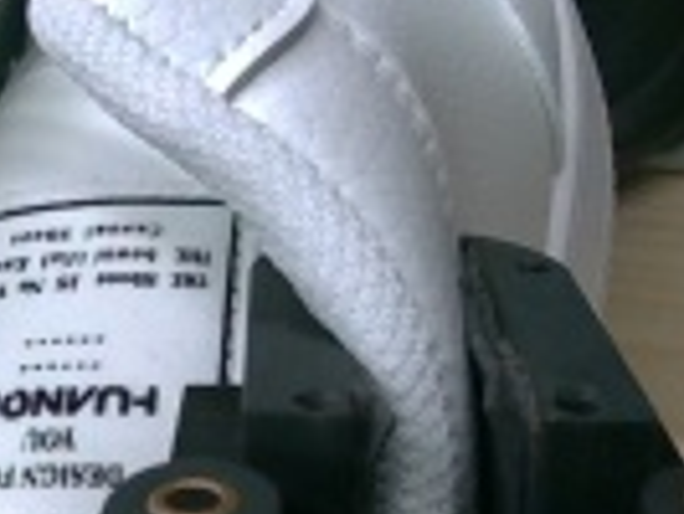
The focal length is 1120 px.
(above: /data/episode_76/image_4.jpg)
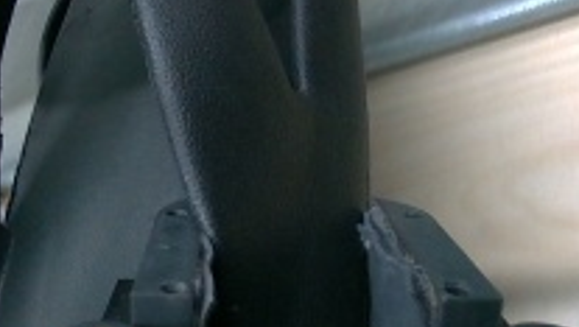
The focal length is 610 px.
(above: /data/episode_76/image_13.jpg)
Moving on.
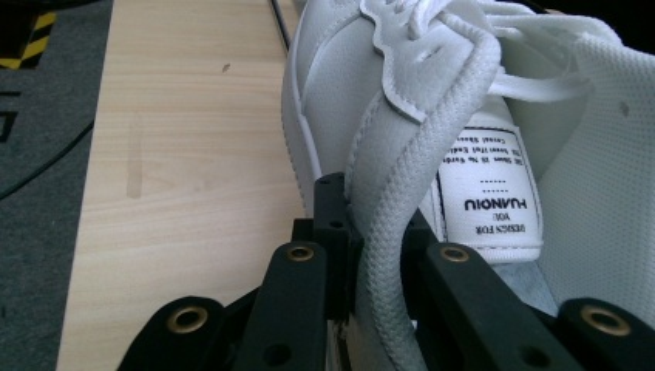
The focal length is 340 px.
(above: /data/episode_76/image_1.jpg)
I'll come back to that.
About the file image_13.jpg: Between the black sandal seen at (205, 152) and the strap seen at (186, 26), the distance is 19mm.
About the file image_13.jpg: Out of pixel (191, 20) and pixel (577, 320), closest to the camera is pixel (191, 20).
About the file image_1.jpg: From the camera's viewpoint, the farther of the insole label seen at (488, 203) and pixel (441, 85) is the insole label seen at (488, 203).
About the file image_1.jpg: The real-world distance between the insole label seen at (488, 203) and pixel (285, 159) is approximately 197mm.
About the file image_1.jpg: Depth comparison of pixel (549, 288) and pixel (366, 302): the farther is pixel (549, 288).
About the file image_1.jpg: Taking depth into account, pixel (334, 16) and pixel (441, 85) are 93mm apart.
